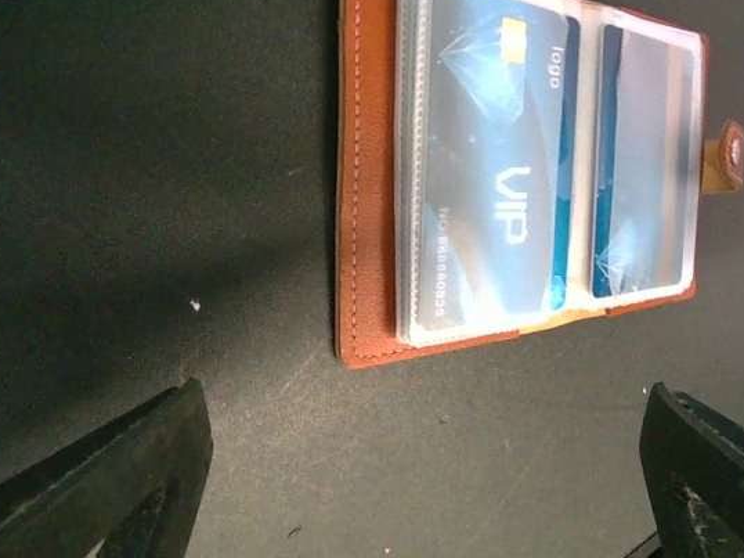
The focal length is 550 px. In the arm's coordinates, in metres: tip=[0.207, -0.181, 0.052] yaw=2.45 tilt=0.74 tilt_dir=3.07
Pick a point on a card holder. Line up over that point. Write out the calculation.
Card holder: at (368, 308)
Spot straight below the gripper: (318, 359)
Gap right in the image ≈ 0.011 m
Gap up in the image ≈ 0.012 m
Image right, in the arm's axes = (cos(yaw), sin(yaw)) = (cos(2.45), sin(2.45)) = (-0.770, 0.638)
Image up, in the arm's axes = (-sin(yaw), cos(yaw)) = (-0.638, -0.770)
Move = gap right × image right + gap up × image up = 0.011 × (-0.770, 0.638) + 0.012 × (-0.638, -0.770) = (-0.016, -0.002) m
Target = tip + move = (0.207, -0.181) + (-0.016, -0.002) = (0.191, -0.183) m
Distance to move = √((-0.016)² + (-0.002)²) = 0.016 m
Lined up to begin with (within 0.02 m)? 0.016 < 0.02, so yes
